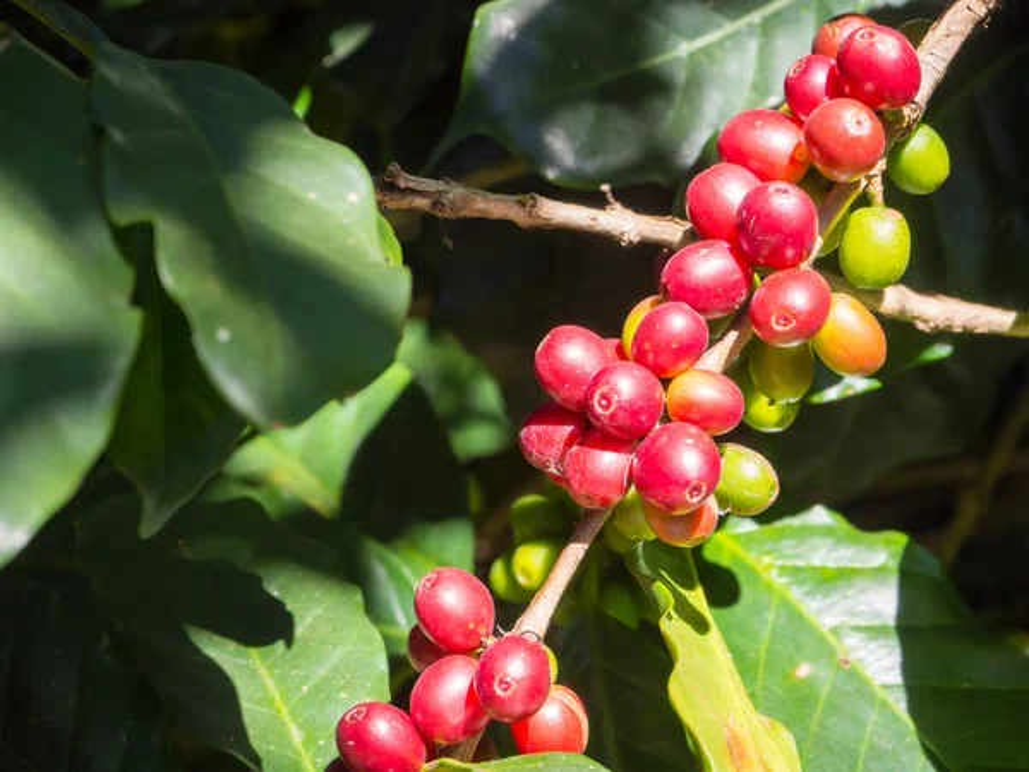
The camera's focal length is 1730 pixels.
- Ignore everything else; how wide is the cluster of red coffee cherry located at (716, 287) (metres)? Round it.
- about 0.04 m
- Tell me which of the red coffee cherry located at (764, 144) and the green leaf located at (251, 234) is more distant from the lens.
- the red coffee cherry
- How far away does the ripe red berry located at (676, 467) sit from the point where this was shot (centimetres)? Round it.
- about 28 cm
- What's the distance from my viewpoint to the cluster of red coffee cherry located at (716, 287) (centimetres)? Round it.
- about 30 cm
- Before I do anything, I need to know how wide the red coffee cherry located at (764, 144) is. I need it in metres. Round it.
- about 0.01 m
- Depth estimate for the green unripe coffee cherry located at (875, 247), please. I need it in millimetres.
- about 308 mm
